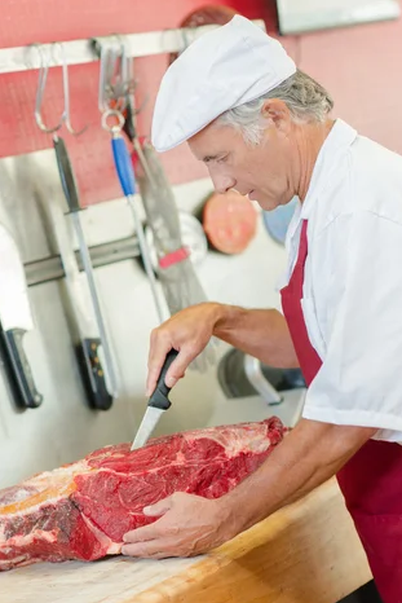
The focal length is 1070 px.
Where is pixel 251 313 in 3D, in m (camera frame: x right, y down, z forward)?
(0.11, 0.03, 2.33)

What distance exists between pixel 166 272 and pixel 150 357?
0.55m

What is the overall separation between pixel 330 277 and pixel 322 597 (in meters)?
0.63

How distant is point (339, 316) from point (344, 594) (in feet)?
2.17

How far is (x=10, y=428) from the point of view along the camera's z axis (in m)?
2.37

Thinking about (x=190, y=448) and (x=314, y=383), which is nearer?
(x=314, y=383)

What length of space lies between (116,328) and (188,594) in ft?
3.47

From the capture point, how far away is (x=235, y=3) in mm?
3072

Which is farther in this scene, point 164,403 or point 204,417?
point 204,417

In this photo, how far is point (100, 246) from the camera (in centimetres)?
259

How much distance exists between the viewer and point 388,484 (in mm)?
1881

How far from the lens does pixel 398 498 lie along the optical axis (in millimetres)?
1882

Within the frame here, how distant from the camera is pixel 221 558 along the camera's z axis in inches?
69.8

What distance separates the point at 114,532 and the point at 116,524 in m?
0.01

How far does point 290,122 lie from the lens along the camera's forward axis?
1.80 meters

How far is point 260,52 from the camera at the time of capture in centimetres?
179

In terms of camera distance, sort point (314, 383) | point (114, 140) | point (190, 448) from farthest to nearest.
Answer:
point (114, 140) > point (190, 448) > point (314, 383)

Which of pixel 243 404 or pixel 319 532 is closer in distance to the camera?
pixel 319 532

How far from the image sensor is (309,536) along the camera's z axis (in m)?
1.97

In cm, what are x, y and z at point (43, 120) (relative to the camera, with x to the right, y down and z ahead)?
(-38, -43, 254)

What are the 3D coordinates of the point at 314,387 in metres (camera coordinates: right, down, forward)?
(0.18, 0.14, 1.71)

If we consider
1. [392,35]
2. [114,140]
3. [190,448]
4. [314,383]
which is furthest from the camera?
[392,35]

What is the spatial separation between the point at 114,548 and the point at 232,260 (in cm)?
118
